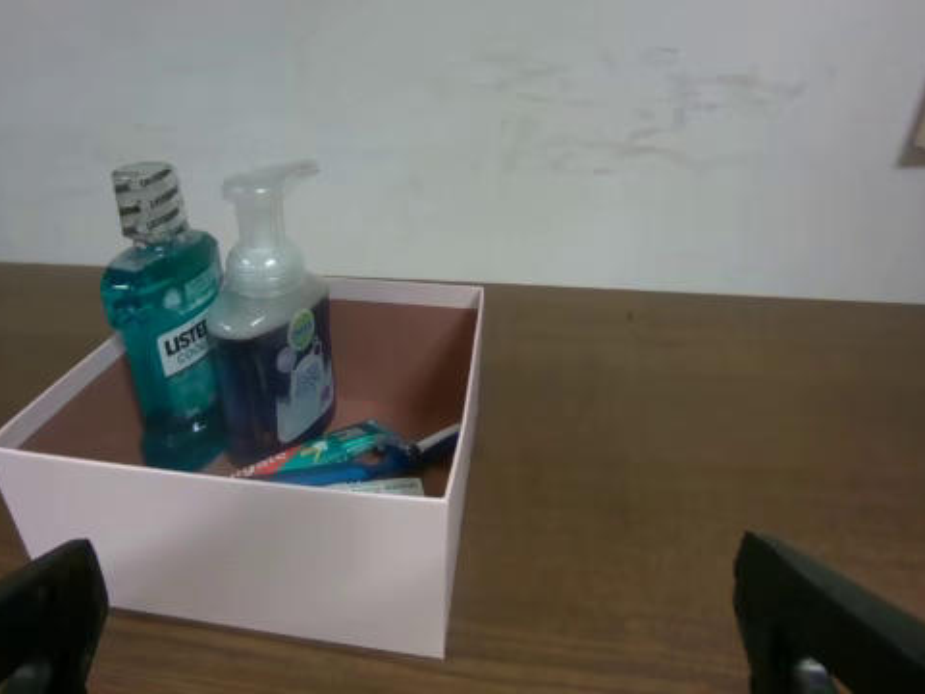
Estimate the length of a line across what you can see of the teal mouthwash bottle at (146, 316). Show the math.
Actual size ~ 5.0 cm
Opposite edges: (107, 317), (207, 316)
Apparent size = sqrt((207 - 107)**2 + (317 - 316)**2) = 100 px
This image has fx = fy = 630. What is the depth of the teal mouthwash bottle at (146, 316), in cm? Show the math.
Depth = focal length * actual size / apparent size = 630 * 5.0 / 100 = 31.5 cm
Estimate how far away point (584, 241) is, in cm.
59.7
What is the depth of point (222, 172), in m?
0.617
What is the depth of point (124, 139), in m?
0.615
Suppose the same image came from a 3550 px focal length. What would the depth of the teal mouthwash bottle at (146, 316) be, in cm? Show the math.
Depth = focal length * actual size / apparent size = 3550 * 5.0 / 100 = 177.5 cm
